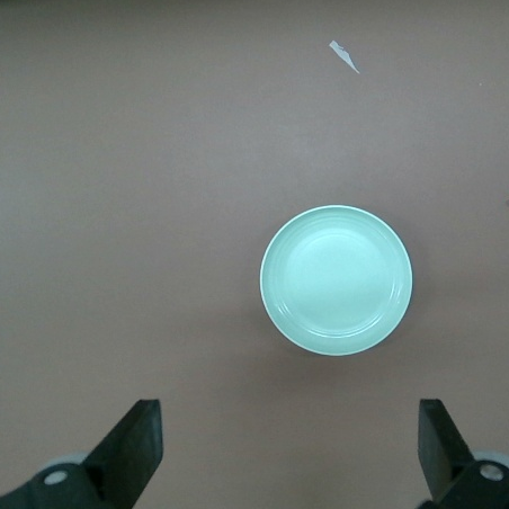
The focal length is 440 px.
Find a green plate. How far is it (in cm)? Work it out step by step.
Position in the image: (336, 275)
Opposite edges: (260, 280), (411, 280)
Size in the image = 411 - 260 = 151 px
Real size ≈ 19.6 cm
Distance from the camera = focal length · real size / size in the image = 440 · 19.6 / 151 = 57.1 cm
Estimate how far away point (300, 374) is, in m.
0.605
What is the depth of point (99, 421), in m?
0.616
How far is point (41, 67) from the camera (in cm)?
57.6
